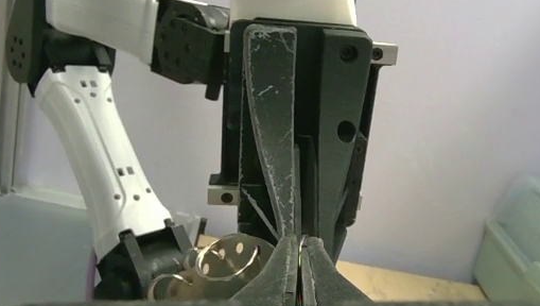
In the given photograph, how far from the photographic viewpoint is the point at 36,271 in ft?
1.907

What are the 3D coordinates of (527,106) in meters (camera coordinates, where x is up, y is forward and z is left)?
(0.076, 0.720, -0.423)

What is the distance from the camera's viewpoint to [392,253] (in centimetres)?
80.6

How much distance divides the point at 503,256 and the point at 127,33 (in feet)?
2.147

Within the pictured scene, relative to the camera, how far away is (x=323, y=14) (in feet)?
0.675

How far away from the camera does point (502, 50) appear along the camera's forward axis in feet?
2.258

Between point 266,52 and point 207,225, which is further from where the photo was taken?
point 207,225

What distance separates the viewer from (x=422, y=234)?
0.800m

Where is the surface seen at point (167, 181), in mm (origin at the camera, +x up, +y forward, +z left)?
(-45, 759, 164)

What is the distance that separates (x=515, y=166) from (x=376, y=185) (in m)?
0.243

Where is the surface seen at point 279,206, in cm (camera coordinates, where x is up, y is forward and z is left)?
(-2.0, 17.6, -0.4)

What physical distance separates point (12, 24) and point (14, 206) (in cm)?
31.1

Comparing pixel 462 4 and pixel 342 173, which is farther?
pixel 462 4

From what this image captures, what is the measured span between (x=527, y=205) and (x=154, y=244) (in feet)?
1.950

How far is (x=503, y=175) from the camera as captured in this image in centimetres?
76.3

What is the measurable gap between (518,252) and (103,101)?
634 mm

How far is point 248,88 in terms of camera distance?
0.191 metres

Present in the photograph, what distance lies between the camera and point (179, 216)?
77.6 centimetres

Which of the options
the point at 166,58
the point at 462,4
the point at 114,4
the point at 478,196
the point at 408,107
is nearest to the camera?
the point at 166,58

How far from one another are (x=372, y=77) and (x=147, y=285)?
292mm

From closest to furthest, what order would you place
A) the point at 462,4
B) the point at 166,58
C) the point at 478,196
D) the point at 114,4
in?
1. the point at 166,58
2. the point at 114,4
3. the point at 462,4
4. the point at 478,196

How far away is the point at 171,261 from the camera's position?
434mm
